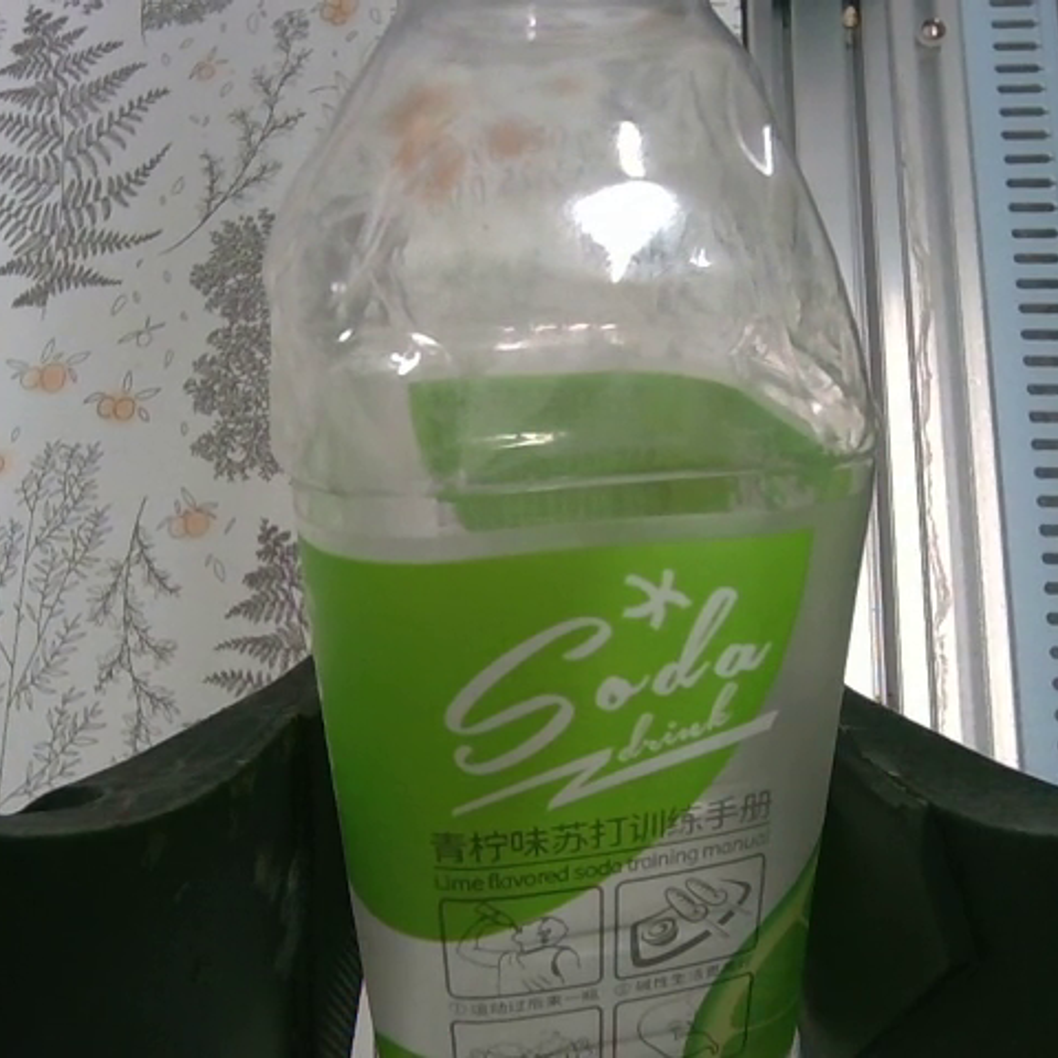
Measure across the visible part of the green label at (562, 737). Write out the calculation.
Real size ≈ 4.0 cm
Edge pixels: (330, 745), (771, 731)
Size in the image = √((771 − 330)² + (745 − 731)²) = 441 px
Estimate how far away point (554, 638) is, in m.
0.068
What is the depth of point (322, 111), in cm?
38.1
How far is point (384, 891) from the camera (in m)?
0.081
